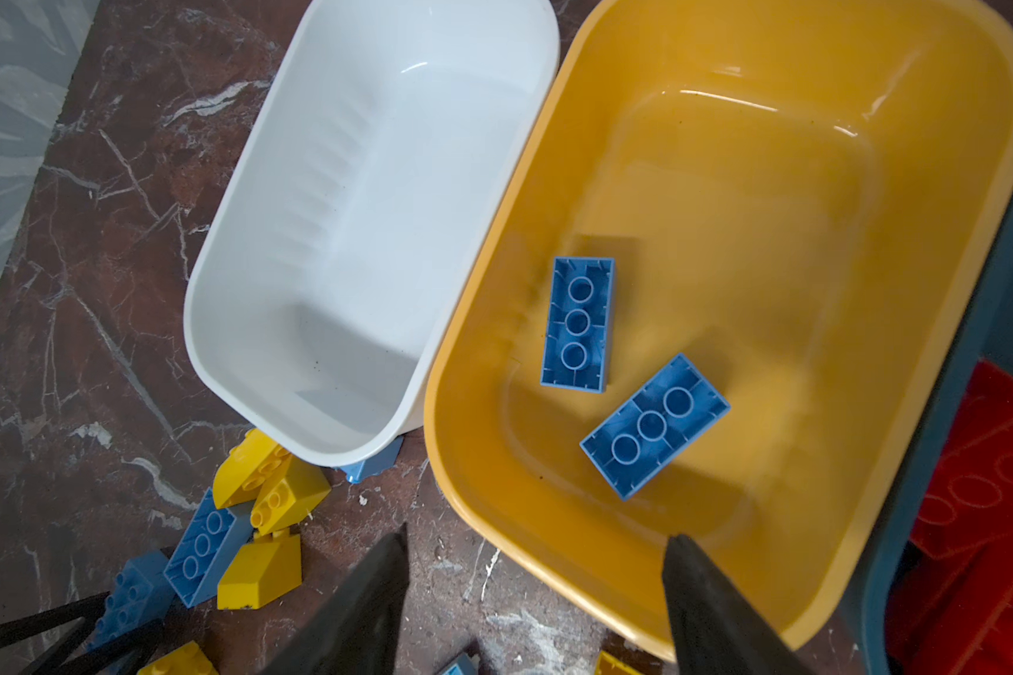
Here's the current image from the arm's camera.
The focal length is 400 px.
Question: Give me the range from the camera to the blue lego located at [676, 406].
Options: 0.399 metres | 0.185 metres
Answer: 0.185 metres

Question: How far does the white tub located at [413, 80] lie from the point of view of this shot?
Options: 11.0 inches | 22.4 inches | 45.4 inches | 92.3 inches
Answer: 11.0 inches

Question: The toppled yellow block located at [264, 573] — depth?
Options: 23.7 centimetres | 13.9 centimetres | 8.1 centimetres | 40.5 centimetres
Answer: 23.7 centimetres

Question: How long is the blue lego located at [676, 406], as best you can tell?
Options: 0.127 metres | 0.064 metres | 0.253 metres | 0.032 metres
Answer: 0.064 metres

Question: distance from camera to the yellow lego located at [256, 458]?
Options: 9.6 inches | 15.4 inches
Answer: 9.6 inches

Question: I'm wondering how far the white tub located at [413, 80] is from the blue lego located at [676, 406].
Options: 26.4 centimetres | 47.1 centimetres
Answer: 26.4 centimetres

